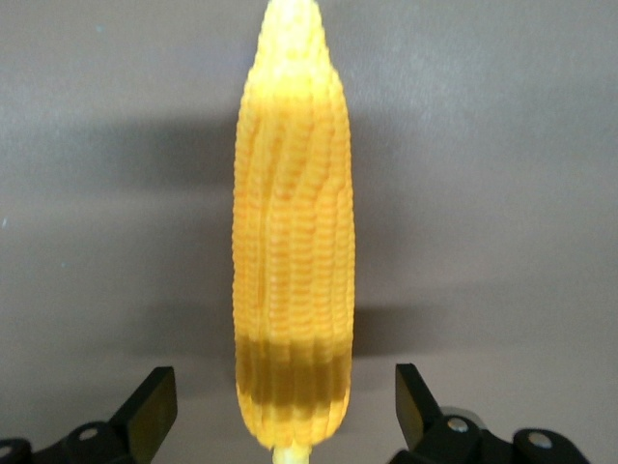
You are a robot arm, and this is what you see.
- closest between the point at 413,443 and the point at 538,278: the point at 413,443
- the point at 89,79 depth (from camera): 15.5 cm
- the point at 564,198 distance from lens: 16.5 cm
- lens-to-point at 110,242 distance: 17.6 cm
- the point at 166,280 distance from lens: 18.1 cm
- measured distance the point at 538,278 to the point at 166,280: 17.9 cm
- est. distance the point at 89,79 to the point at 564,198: 21.2 cm
